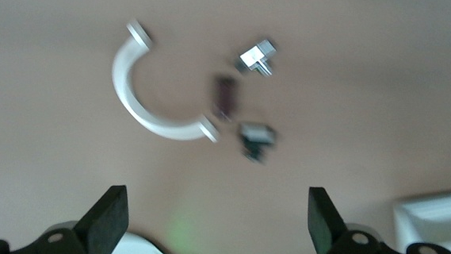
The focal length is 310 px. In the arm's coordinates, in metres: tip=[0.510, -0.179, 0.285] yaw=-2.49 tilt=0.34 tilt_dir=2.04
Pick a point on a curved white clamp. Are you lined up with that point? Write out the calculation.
Curved white clamp: pixel (138, 44)
Spot straight below the gripper: (242, 46)
Error right in the image ≈ -0.144 m
Error up in the image ≈ 0.006 m
Image right, in the arm's axes = (cos(yaw), sin(yaw)) = (cos(-2.49), sin(-2.49)) = (-0.795, -0.606)
Image up, in the arm's axes = (-sin(yaw), cos(yaw)) = (0.606, -0.795)
Move = error right × image right + error up × image up = -0.144 × (-0.795, -0.606) + 0.006 × (0.606, -0.795) = (0.118, 0.082) m
Goal = tip + move = (0.510, -0.179) + (0.118, 0.082) = (0.628, -0.097) m
Length of the move = √(0.118² + 0.082²) = 0.144 m
Lined up (within 0.02 m)? 0.144 ≥ 0.02, so no
